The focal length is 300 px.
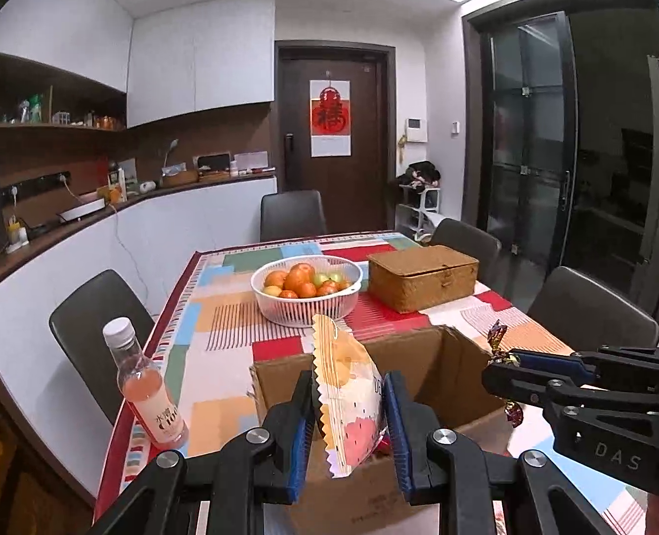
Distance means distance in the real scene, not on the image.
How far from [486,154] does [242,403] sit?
2049 mm

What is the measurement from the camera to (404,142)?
91.76 inches

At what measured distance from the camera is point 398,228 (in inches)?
100.43

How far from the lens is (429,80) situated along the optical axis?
2.109 metres

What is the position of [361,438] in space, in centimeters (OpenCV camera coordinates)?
(1.0, 5.4, 8.5)

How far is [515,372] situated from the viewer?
0.128 meters

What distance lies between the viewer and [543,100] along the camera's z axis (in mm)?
1189

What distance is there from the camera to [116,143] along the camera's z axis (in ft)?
5.819

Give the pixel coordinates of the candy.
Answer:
(498,335)

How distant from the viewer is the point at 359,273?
702 mm

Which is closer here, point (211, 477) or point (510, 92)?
point (211, 477)

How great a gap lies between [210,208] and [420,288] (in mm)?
1668

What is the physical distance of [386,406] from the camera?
100 millimetres

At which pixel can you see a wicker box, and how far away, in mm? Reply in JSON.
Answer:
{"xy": [421, 276], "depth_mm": 640}

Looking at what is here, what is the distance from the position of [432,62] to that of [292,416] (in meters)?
2.740

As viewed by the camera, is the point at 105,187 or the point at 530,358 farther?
the point at 105,187

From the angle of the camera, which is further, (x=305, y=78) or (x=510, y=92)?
(x=305, y=78)

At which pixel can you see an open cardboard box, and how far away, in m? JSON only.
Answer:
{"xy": [433, 357], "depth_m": 0.350}

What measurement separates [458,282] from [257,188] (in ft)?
5.207

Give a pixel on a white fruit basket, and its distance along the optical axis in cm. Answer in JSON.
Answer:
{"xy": [305, 288], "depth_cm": 63.1}

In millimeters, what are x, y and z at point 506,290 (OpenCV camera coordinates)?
(1169, 125, 1762)

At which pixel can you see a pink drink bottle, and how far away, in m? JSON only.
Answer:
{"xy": [144, 387], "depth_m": 0.299}
